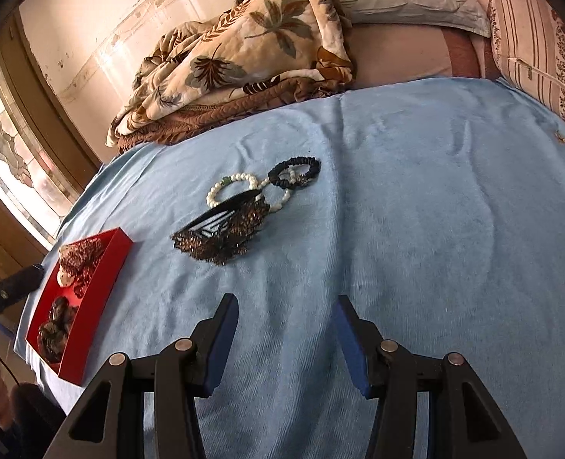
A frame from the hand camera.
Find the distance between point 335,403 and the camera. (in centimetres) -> 10.7 centimeters
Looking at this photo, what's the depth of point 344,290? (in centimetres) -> 15.7 centimeters
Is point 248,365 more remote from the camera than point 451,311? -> yes
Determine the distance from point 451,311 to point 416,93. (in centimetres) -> 39.3 centimeters
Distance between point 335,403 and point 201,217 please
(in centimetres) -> 18.9 centimeters
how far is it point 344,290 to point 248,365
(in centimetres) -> 8.5 centimeters
